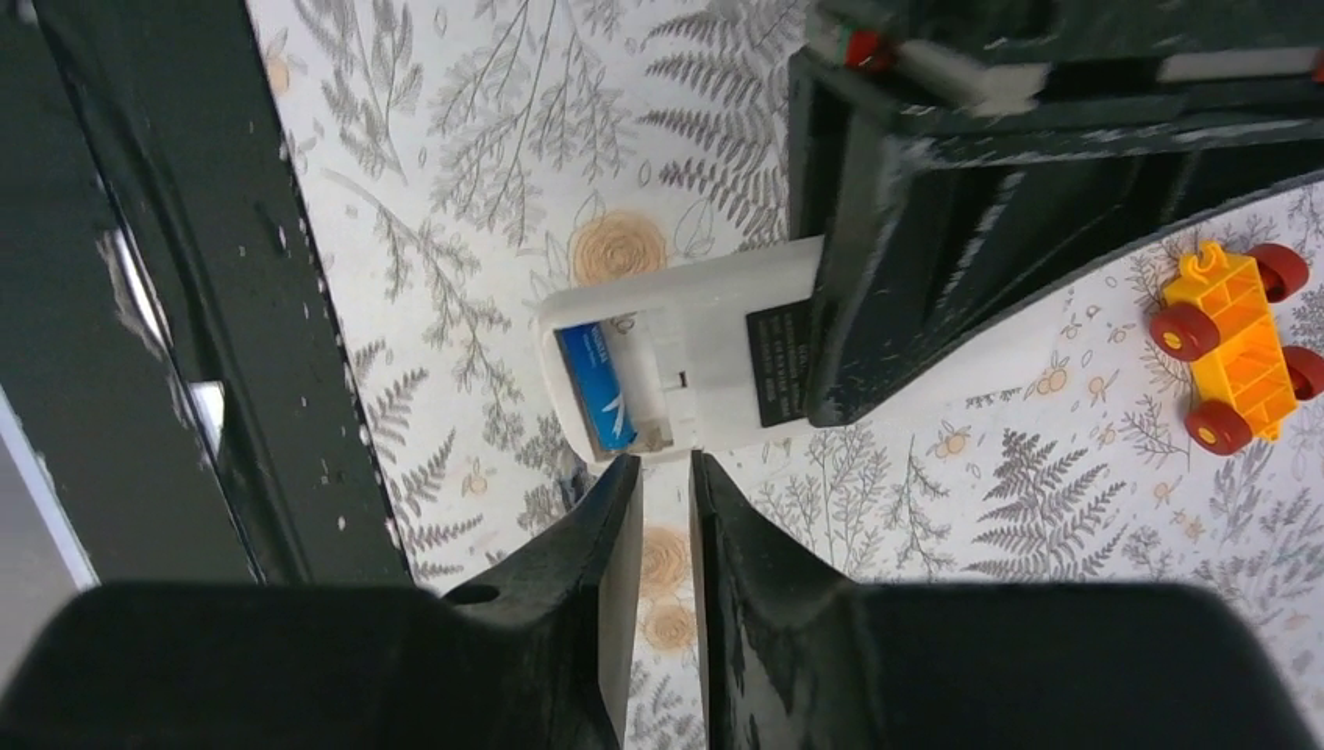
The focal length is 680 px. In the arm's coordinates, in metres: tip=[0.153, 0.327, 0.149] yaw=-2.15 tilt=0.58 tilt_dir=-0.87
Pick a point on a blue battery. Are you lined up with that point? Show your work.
Blue battery: at (581, 339)
Spot straight below the gripper: (646, 420)
Offset right in the image ~ -0.015 m
Offset up in the image ~ 0.023 m
Image right, in the arm's axes = (cos(yaw), sin(yaw)) = (cos(-2.15), sin(-2.15)) = (-0.547, -0.837)
Image up, in the arm's axes = (-sin(yaw), cos(yaw)) = (0.837, -0.547)
Move = offset right * image right + offset up * image up = -0.015 * (-0.547, -0.837) + 0.023 * (0.837, -0.547) = (0.027, 0.000) m
Target = tip + move = (0.153, 0.327) + (0.027, 0.000) = (0.180, 0.327) m
Length of the move = sqrt(0.027**2 + 0.000**2) = 0.027 m
Lined up (within 0.02 m)? 0.027 >= 0.02, so no
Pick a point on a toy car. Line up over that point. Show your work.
Toy car: at (1257, 375)
Spot straight below the gripper: (646, 420)
Offset right in the image ~ 0.318 m
Offset up in the image ~ -0.039 m (measured in the arm's xy plane; from this camera angle, the point appears above the landing spot)
Image right, in the arm's axes = (cos(yaw), sin(yaw)) = (cos(-2.15), sin(-2.15)) = (-0.547, -0.837)
Image up, in the arm's axes = (-sin(yaw), cos(yaw)) = (0.837, -0.547)
Move = offset right * image right + offset up * image up = 0.318 * (-0.547, -0.837) + (-0.039) * (0.837, -0.547) = (-0.207, -0.245) m
Target = tip + move = (0.153, 0.327) + (-0.207, -0.245) = (-0.054, 0.082) m
Length of the move = sqrt((-0.207)**2 + (-0.245)**2) = 0.321 m
Lined up to begin with (within 0.02 m)? 0.321 >= 0.02, so no
